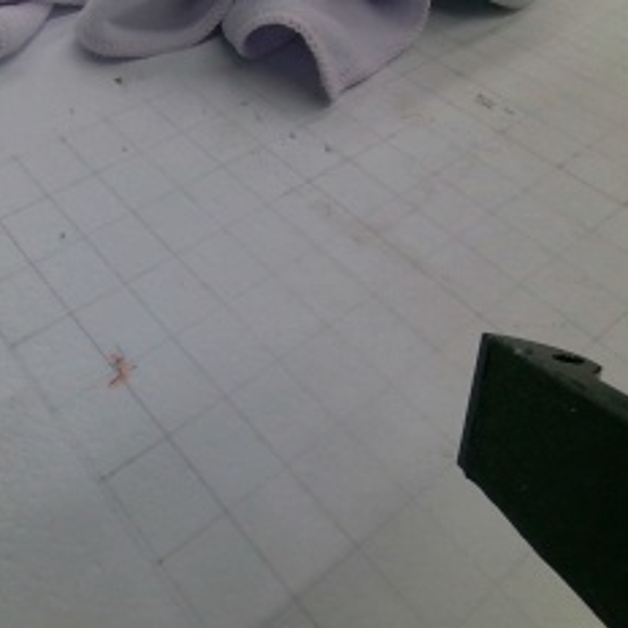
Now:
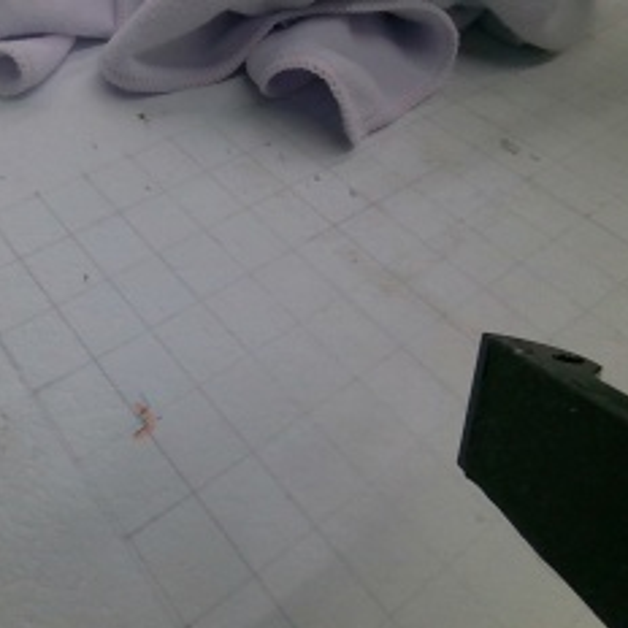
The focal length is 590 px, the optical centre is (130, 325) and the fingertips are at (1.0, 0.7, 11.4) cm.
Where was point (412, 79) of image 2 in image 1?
[386, 35]
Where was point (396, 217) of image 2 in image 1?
[370, 172]
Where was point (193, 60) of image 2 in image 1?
[169, 22]
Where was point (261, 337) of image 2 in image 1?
[234, 288]
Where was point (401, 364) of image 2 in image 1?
[372, 310]
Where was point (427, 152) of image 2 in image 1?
[402, 107]
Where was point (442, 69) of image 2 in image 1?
[416, 22]
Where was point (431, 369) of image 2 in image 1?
[402, 315]
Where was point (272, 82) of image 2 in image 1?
[248, 40]
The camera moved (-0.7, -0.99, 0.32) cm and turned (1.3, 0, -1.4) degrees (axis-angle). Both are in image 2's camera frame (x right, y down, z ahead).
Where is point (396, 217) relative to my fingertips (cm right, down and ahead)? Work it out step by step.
Match in image 1: (370, 172)
Lens distortion: small
With the camera's turn undone = (370, 172) rotated by (-1.3, 0, 1.4) degrees = (372, 192)
Disparity in y = 192 - 217 = -25 px
Pixels from centre = 192 - 325 = -133 px
Depth = (focal length * move down - pixels from centre * move ahead) / disparity = (590 * (-0.99) - (-133) * 0.32) / (-25) = (-584.1 - (-42.56)) / (-25) = -541.54 / (-25) = 21.7 cm
Right of the camera = (x - centre x) * depth / focal length = (396 - 130) * 21.7 / 590 = 9.8 cm
Down from the camera = (y - centre y) * depth / focal length = (217 - 325) * 21.7 / 590 = -4.0 cm
From the fingertips = (right, down, depth) - fingertips = (9.8, -4.0, 21.7) - (1.0, 0.7, 11.4) = (8.8, -4.7, 10.3) cm
Between the fingers? no
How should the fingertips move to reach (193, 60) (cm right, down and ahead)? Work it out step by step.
Match in image 1: (169, 22)
Lens distortion: small
With the camera's turn undone = (169, 22) rotated by (-1.3, 0, 1.4) degrees = (176, 40)
Disparity in y = 40 - 60 = -20 px
Pixels from centre = 40 - 325 = -285 px
Depth = (focal length * move down - pixels from centre * move ahead) / disparity = (590 * (-0.99) - (-285) * 0.32) / (-20) = (-584.1 - (-91.2)) / (-20) = -492.9 / (-20) = 24.6 cm
Right of the camera = (x - centre x) * depth / focal length = (193 - 130) * 24.6 / 590 = 2.6 cm
Down from the camera = (y - centre y) * depth / focal length = (60 - 325) * 24.6 / 590 = -11.0 cm
From the fingertips = (right, down, depth) - fingertips = (2.6, -11.0, 24.6) - (1.0, 0.7, 11.4) = (1.6, -11.7, 13.2) cm
Between the fingers? no
